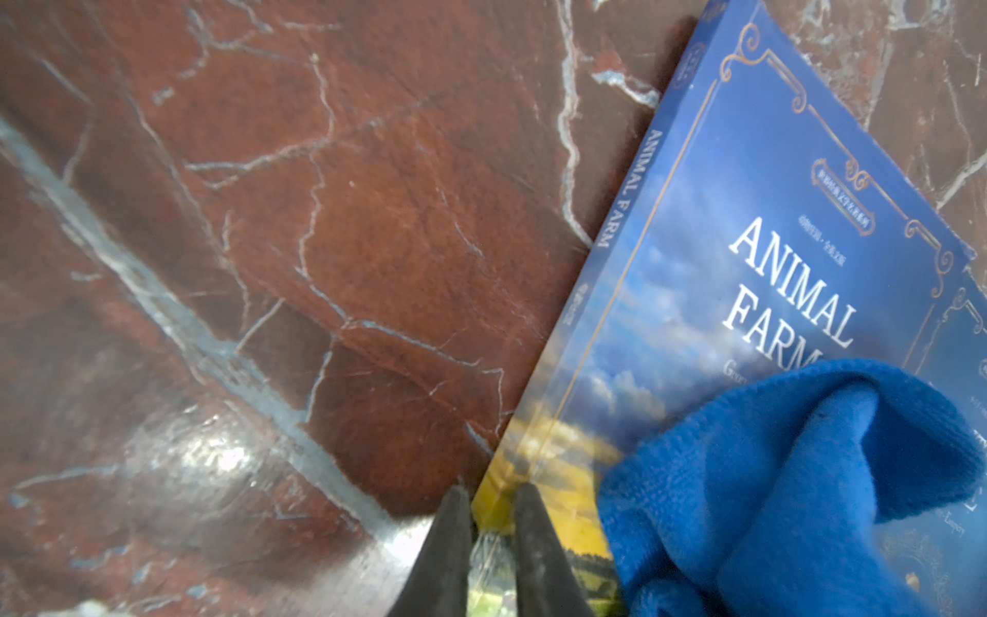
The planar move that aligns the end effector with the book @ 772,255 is 9cm to the right and 5cm up.
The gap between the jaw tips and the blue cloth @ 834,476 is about 10cm.
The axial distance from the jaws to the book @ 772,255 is 5cm.
